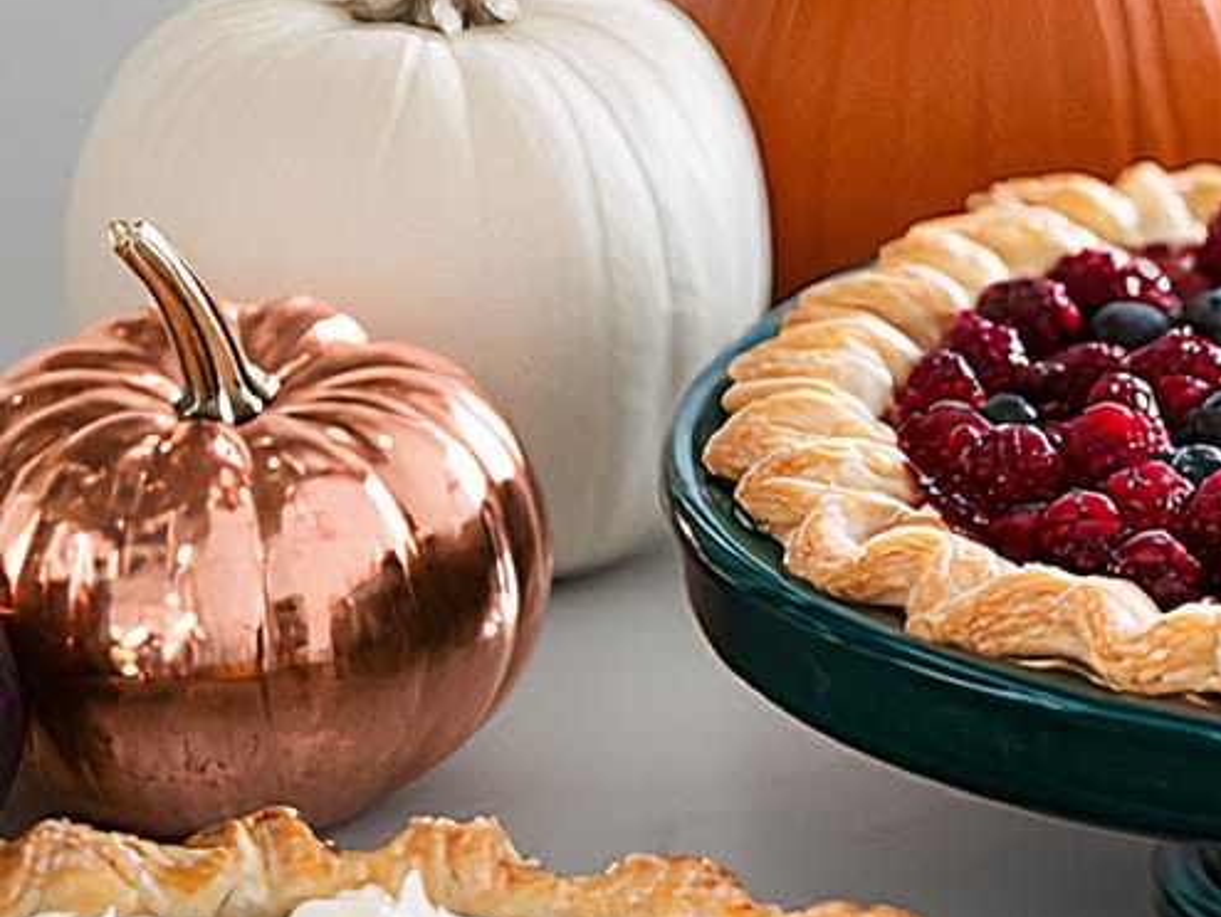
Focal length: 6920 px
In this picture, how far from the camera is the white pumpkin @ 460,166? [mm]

Around 1320 millimetres.

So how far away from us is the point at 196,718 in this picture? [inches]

47.6 inches.

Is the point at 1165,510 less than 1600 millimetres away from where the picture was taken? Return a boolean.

true

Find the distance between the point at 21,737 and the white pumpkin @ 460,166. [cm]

I get 17.1 centimetres.

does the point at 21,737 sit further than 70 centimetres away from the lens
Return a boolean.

true

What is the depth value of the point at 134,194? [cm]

The depth is 132.8 centimetres.

